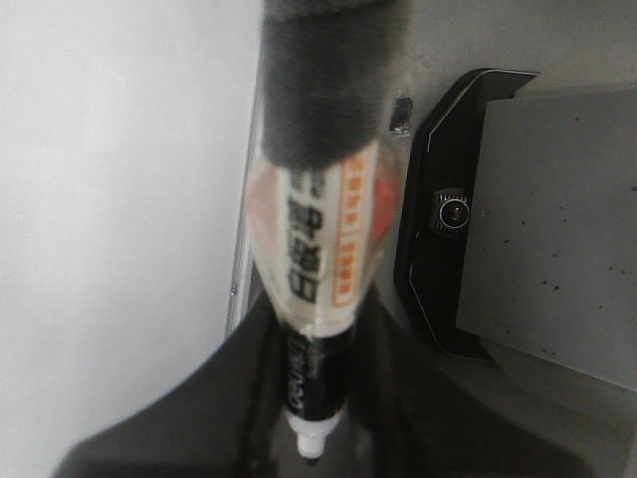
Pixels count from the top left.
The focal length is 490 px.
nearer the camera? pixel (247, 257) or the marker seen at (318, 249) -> The marker seen at (318, 249).
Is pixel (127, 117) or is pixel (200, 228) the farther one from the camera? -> Pixel (200, 228).
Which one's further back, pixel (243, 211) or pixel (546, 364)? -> Pixel (546, 364).
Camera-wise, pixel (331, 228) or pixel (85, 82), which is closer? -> Pixel (331, 228).
